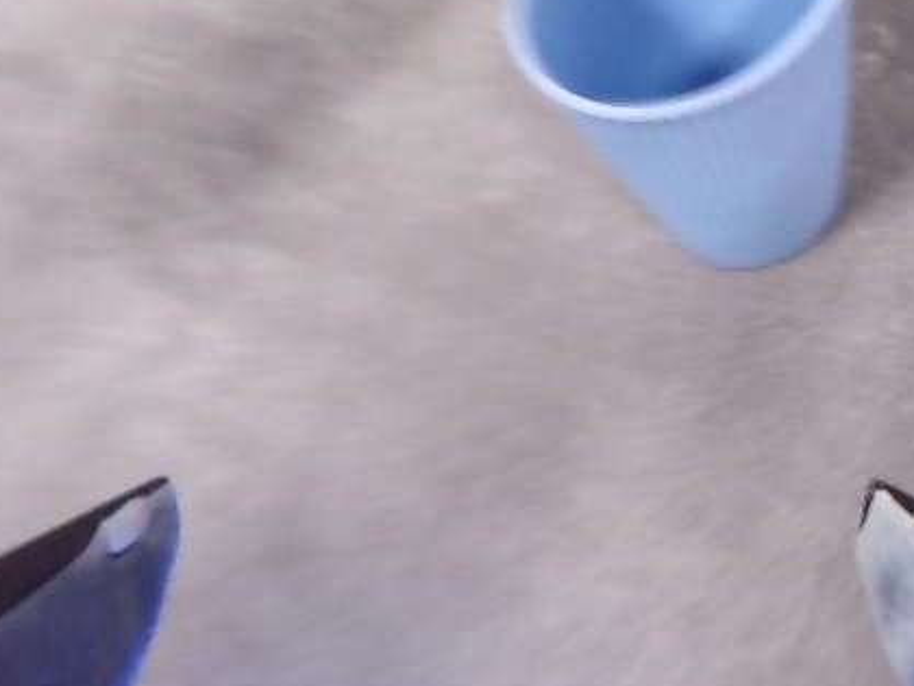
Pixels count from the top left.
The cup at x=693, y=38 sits 205mm from the gripper's fingertips.
